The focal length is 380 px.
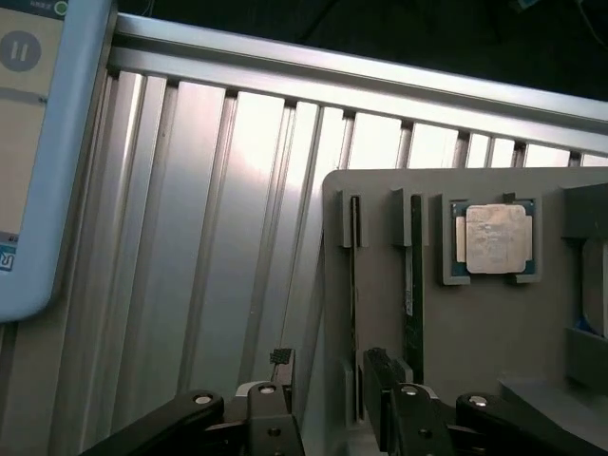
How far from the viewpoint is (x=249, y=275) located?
9.85 inches

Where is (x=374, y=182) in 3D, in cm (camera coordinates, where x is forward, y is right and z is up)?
(24.6, 4.7, 3.3)

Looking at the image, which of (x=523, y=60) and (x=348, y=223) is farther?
(x=523, y=60)

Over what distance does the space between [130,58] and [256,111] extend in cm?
9.2

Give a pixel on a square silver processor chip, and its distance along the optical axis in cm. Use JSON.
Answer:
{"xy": [493, 237], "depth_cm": 23.3}

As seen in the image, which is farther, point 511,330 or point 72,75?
point 511,330

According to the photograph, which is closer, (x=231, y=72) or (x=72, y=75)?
(x=72, y=75)

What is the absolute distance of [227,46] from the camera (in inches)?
9.78

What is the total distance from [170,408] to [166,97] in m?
0.217

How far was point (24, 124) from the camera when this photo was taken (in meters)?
0.215

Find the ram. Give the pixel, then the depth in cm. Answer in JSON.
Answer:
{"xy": [355, 284], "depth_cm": 23.4}

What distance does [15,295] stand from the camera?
0.684 feet

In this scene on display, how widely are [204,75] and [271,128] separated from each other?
0.057 m

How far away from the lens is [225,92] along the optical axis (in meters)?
0.252

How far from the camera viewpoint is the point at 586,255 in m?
0.238

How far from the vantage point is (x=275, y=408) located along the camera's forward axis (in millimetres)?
93

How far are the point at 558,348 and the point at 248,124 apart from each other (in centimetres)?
25.6

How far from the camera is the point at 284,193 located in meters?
0.251

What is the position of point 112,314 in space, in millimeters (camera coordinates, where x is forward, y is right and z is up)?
(247, -127, -55)
